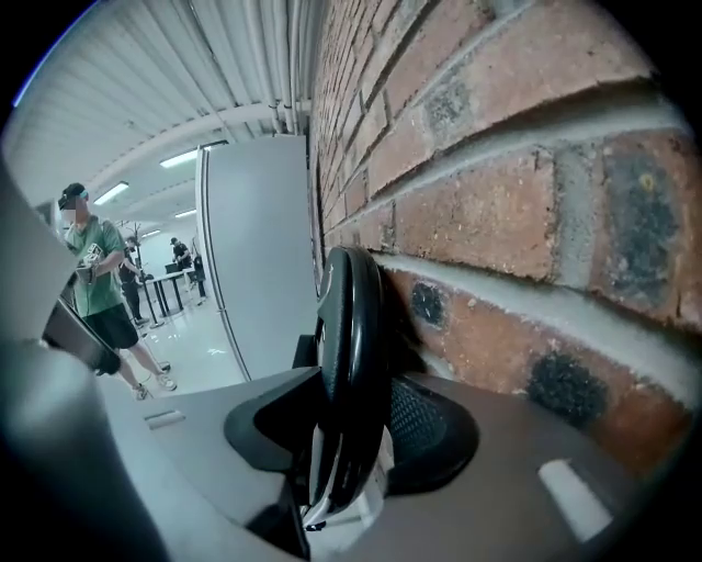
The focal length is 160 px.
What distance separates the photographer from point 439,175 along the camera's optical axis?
7.0 centimetres

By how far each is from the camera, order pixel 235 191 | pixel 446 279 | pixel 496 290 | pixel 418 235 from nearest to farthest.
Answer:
pixel 496 290 → pixel 446 279 → pixel 418 235 → pixel 235 191

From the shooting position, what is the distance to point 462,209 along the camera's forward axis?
61 mm

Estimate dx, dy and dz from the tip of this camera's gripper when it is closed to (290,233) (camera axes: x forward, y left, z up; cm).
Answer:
(62.0, 27.3, 30.8)

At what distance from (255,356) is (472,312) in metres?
1.053

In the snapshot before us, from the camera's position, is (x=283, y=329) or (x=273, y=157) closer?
(x=273, y=157)

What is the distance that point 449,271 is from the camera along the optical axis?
0.244 ft

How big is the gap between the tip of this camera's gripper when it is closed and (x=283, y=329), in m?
0.831

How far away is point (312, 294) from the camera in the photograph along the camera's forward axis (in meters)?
0.830

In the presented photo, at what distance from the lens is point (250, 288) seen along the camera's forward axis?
744 mm

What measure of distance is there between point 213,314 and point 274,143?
2742 millimetres

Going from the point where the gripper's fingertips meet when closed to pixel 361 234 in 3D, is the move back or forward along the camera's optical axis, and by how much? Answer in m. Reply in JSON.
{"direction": "forward", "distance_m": 0.103}

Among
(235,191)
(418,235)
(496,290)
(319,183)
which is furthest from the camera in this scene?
(319,183)

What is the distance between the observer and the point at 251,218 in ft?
2.179

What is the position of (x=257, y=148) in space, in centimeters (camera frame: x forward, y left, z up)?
(57.5, 43.2, 64.7)

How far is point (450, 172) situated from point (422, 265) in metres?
0.052

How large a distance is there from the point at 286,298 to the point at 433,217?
81.3 cm

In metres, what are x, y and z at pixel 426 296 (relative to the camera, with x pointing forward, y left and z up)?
(0.092, -0.044, -0.005)

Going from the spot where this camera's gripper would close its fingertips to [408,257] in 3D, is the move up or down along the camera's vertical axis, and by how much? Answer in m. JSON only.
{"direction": "up", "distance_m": 0.074}

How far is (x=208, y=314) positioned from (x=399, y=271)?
125.89 inches

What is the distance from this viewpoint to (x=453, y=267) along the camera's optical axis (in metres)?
0.072

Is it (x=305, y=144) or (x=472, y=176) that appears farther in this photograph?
(x=305, y=144)

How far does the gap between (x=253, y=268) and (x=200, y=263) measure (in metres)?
3.699

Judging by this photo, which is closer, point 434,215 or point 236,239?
point 434,215

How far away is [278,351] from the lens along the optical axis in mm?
866

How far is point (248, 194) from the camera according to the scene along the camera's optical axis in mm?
630

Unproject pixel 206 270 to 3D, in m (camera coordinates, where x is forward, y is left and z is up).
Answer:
(0.665, 0.706, 0.087)
